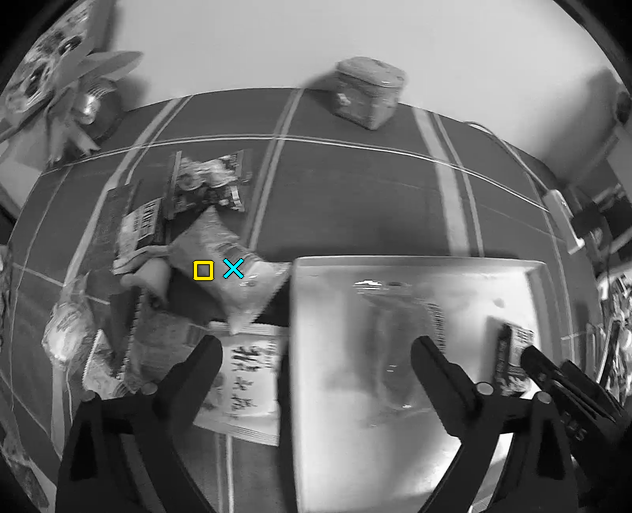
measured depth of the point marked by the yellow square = 16 centimetres
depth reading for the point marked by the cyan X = 16 centimetres
